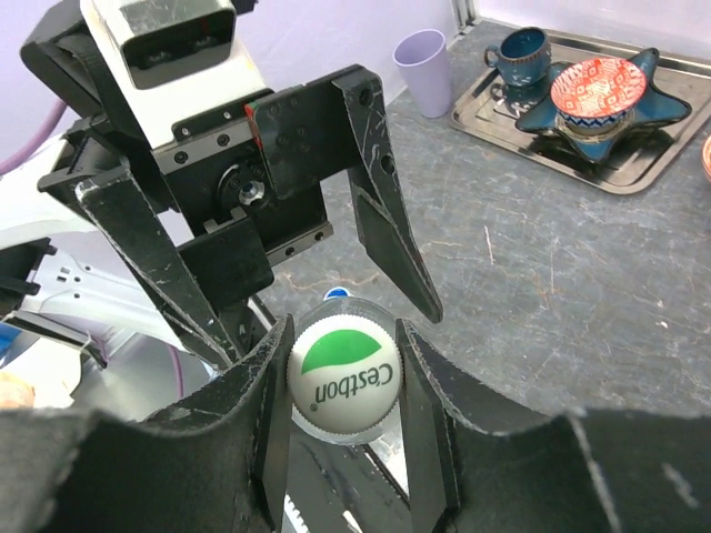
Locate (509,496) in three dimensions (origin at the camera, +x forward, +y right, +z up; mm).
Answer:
(50, 18, -27)

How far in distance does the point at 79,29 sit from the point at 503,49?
27.78 inches

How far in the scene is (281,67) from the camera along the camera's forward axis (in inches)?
30.14

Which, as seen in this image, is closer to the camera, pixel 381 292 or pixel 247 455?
pixel 247 455

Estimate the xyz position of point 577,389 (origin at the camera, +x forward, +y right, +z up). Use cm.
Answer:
(49.5, 25.7, -14.0)

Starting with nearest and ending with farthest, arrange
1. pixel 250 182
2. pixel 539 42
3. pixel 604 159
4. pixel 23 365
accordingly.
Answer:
pixel 250 182
pixel 604 159
pixel 539 42
pixel 23 365

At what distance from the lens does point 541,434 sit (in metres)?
0.041

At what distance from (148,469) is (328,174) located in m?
0.195

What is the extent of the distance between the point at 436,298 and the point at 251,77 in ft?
0.440

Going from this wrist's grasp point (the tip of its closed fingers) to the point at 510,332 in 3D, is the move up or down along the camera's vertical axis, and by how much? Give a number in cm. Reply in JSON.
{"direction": "down", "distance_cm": 6.3}

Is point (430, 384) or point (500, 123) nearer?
point (430, 384)

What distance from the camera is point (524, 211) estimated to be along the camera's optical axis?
63.1 cm

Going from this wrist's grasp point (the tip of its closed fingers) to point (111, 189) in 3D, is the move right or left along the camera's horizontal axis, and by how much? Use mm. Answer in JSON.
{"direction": "left", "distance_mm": 88}

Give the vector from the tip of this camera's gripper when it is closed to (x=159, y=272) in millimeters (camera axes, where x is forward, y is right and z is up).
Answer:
(29, -78, 19)

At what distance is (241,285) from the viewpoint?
0.234 m

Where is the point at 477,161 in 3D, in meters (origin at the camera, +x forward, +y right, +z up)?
(0.709, 0.202, 0.173)

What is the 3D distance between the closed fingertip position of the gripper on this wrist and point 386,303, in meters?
0.501

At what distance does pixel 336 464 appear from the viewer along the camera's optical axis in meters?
0.557

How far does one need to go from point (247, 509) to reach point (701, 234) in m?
0.637

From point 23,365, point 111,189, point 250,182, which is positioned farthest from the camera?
point 23,365

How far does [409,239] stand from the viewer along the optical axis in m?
0.213

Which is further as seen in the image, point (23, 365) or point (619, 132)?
point (23, 365)

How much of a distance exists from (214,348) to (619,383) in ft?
1.545

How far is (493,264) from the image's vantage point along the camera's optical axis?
609 mm

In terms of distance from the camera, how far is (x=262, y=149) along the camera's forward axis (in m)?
0.202

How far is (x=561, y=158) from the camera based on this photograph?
0.645 meters

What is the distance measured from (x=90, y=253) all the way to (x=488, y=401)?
78.6cm
